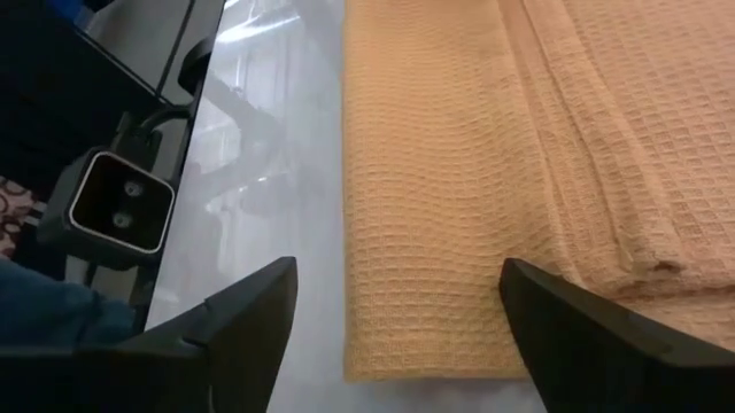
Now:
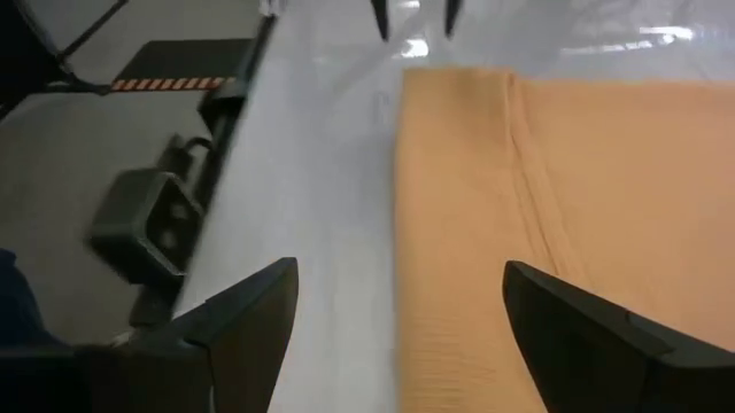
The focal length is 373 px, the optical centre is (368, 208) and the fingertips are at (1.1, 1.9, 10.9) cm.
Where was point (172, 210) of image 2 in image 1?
[127, 189]
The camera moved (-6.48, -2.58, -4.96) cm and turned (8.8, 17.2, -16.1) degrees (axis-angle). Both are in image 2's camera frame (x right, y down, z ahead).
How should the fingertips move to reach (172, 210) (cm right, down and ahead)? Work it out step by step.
In image 1: (127, 189)
Lens distortion: small
Corrected for the turn = (127, 189) rotated by (-8.8, -17.2, 16.1) degrees = (-59, 145)
Shift in x = -59 − 172 = -231 px
Pixels from centre = -59 − 368 = -427 px
Depth = (focal length × move right − pixels from centre × move ahead) / shift = (373 × (-6.48) − (-427) × (-4.96)) / (-231) = (-2417.04 − 2117.92) / (-231) = -4534.96 / (-231) = 19.6 cm
Right of the camera = (x − centre x) × depth / focal length = (172 − 368) × 19.6 / 373 = -10.3 cm
Down from the camera = (y − centre y) × depth / focal length = (210 − 208) × 19.6 / 373 = 0.1 cm
Offset = (right, down, depth) − fingertips = (-10.3, 0.1, 19.6) − (1.1, 1.9, 10.9) = (-11.4, -1.8, 8.7) cm
Between the fingers? no
